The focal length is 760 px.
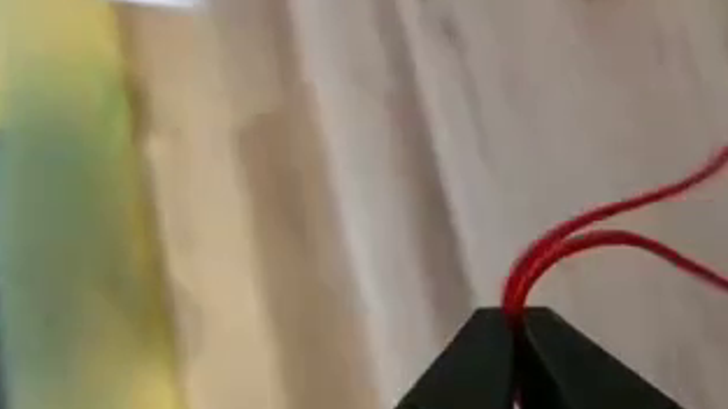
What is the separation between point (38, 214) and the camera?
0.955 feet

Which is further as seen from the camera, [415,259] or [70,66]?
[70,66]

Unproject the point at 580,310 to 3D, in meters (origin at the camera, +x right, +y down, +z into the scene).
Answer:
(0.057, 0.028, 0.194)

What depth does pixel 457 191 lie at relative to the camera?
0.732ft

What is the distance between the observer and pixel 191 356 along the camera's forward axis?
1.003ft

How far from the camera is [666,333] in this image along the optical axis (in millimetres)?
178

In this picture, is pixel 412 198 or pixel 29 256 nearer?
pixel 412 198

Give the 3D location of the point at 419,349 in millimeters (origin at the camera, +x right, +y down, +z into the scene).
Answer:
(17, 44, 229)

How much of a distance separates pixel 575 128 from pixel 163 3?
0.668 ft

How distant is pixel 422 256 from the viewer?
231 millimetres

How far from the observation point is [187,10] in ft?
1.052

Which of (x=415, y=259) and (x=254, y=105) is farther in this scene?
(x=254, y=105)

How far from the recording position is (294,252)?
270 millimetres

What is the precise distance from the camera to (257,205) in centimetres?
28.4

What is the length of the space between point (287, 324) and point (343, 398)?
3.5 cm

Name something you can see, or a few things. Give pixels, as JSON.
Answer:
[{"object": "red rubber band", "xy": [698, 235]}]

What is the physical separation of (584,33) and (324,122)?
9.9 centimetres

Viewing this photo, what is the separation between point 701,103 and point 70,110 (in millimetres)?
244
